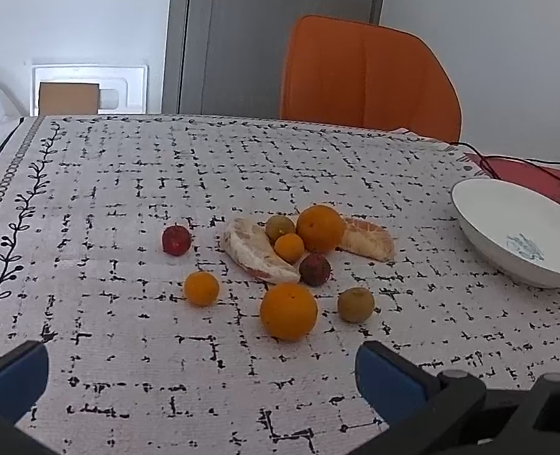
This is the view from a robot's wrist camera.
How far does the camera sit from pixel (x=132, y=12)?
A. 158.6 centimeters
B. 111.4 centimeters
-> A.
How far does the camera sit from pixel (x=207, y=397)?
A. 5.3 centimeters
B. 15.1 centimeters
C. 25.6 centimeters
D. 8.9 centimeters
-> C.
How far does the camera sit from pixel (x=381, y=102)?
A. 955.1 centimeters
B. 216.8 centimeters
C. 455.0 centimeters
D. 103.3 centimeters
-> D.
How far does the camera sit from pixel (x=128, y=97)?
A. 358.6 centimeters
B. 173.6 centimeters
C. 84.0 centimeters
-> B.
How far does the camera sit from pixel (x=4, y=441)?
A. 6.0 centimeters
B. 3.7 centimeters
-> A.
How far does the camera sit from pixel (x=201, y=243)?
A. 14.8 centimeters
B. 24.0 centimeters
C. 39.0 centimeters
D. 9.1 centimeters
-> C.
